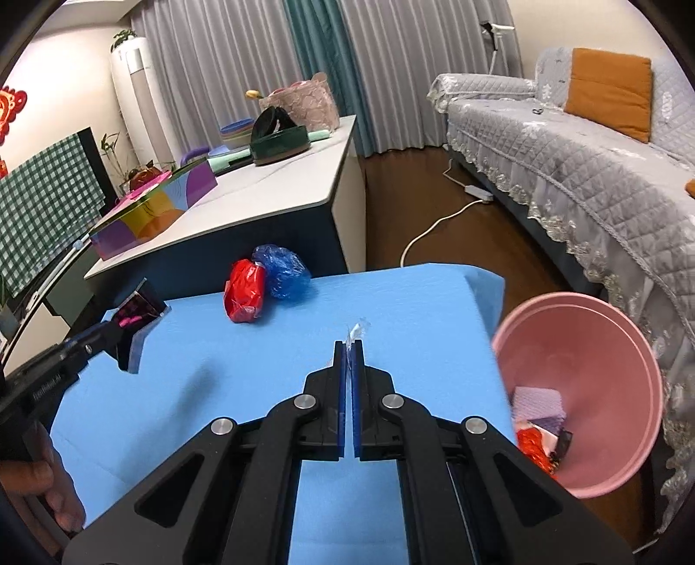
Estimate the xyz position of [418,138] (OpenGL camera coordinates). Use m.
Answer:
(0.556, 1.147, -1.817)

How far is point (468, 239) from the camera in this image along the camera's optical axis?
0.841m

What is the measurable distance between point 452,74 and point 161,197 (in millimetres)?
1597

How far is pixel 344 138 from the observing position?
58.1 centimetres

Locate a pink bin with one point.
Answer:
(608, 348)

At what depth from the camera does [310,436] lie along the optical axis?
0.069 meters

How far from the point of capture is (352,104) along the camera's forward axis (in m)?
1.628

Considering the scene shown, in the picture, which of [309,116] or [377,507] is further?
[309,116]

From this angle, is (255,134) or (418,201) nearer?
(255,134)

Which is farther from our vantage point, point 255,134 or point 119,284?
point 255,134

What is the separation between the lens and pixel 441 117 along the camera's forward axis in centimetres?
167.2

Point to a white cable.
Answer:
(434,226)

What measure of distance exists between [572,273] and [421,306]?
538 millimetres

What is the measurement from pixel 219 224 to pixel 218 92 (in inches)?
83.49

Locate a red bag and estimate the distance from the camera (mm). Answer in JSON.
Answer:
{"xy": [244, 290], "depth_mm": 283}

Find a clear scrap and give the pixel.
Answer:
(356, 331)

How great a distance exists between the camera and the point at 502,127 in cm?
66.7

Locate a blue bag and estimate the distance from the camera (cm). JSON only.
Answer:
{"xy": [284, 272], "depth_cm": 28.9}

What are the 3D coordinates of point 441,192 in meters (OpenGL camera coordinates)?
(0.450, 0.446, -1.171)

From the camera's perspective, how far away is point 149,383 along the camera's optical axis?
0.253m

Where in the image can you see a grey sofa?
[586, 144]

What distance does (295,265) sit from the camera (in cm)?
29.0

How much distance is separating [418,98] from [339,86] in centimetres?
59.0
